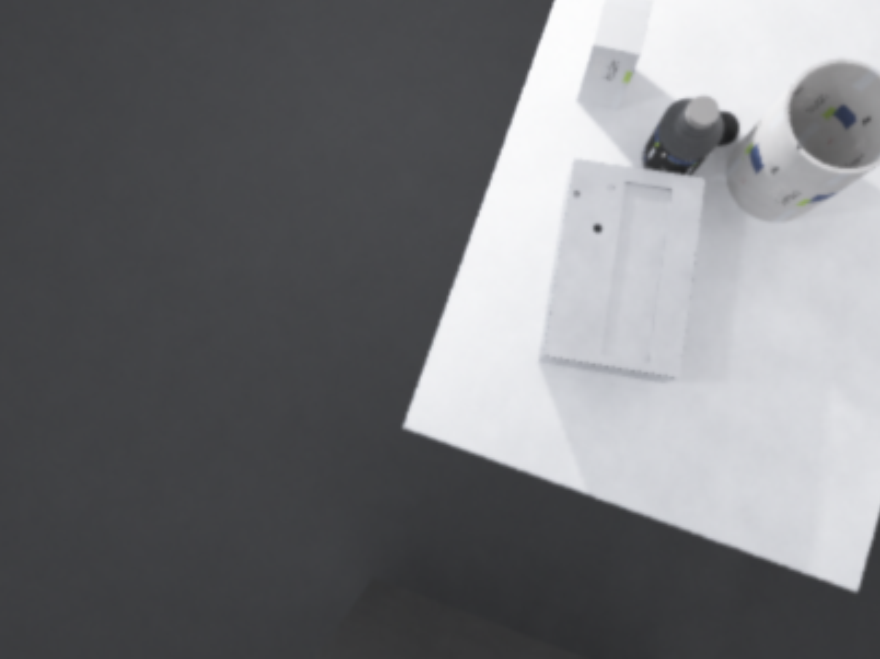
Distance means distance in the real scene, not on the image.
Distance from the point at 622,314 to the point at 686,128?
19.7 cm

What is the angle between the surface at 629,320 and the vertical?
90 deg

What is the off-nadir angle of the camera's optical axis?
7 deg

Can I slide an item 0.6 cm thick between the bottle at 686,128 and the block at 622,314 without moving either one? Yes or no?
Yes

